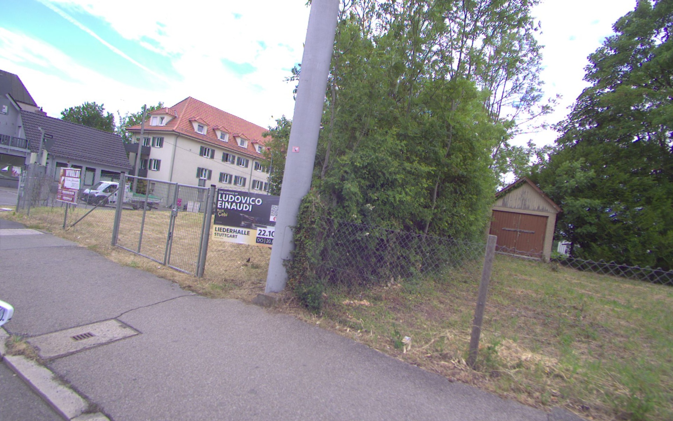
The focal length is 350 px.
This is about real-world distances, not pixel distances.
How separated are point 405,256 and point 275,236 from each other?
2717 mm

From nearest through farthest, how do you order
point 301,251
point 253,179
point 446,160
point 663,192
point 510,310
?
1. point 301,251
2. point 510,310
3. point 446,160
4. point 663,192
5. point 253,179

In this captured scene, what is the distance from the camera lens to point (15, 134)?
111ft

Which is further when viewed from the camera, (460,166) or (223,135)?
(223,135)

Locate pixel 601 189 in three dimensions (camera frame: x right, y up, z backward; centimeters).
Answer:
(1143, 125, -1502)

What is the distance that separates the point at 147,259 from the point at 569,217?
16.4m

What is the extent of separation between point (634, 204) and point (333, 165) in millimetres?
15393

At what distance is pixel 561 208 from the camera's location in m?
16.0

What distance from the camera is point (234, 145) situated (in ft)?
172

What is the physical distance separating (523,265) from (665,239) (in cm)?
582

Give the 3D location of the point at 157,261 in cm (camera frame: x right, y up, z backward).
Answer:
(-345, -77, -662)

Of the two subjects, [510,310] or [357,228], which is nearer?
[357,228]

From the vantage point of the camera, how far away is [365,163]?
5.22 metres

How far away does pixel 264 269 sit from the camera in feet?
22.7

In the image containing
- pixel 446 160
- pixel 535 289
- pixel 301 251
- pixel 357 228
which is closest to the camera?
pixel 301 251

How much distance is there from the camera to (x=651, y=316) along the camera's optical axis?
7009mm

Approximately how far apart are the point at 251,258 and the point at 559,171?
15.1m

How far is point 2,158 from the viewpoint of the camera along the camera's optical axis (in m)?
33.3

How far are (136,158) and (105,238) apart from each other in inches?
1768

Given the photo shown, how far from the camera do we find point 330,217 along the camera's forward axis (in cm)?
514

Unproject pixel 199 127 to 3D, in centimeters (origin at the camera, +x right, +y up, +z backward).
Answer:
(-1924, 1241, -4819)

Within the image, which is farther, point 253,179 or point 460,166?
point 253,179

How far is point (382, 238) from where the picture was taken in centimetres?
547
